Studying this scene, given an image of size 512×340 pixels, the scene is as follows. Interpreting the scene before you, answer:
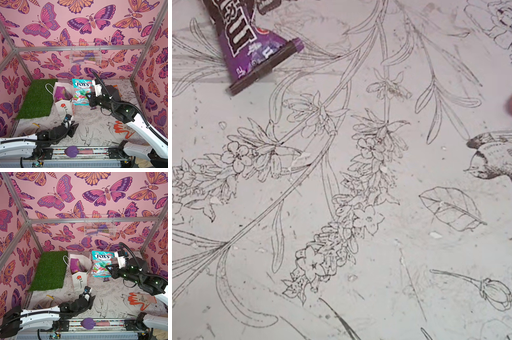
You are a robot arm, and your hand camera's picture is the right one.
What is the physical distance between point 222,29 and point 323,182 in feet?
0.462

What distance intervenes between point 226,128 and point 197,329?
130 millimetres

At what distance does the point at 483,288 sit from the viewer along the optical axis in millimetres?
302

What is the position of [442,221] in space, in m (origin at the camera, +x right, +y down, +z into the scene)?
(0.067, 0.033, 0.320)

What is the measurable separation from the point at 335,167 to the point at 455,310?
11.6cm

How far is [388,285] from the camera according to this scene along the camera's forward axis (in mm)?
282

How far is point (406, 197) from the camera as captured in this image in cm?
32.2

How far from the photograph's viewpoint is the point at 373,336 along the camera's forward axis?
261 millimetres

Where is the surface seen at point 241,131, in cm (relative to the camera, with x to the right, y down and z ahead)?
(-7.4, -2.7, 30.9)

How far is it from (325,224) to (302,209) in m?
0.018

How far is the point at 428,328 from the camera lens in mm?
274

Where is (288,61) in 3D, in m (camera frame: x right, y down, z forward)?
(-0.047, -0.085, 0.361)

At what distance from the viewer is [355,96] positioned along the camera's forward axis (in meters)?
0.362

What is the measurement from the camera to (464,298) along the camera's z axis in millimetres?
293

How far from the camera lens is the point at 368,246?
0.291 meters

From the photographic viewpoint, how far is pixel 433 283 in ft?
0.959
